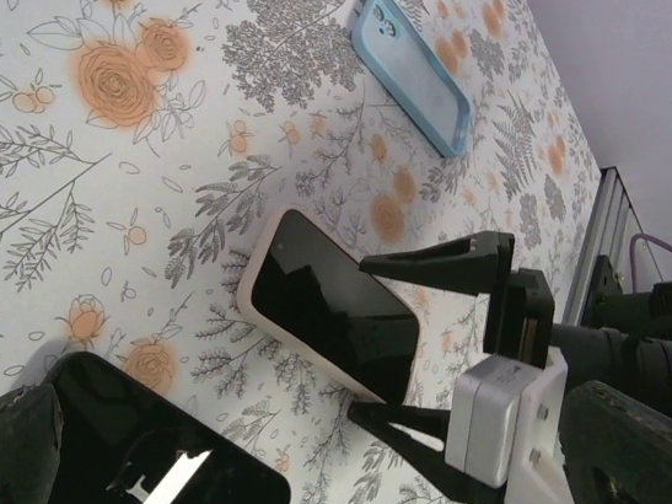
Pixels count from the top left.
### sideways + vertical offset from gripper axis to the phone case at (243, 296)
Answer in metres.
Left by 0.034 m, down by 0.088 m.

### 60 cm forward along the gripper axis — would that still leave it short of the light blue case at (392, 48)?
No.

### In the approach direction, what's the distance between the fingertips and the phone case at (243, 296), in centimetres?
17.4 cm.

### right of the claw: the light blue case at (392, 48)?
Yes.

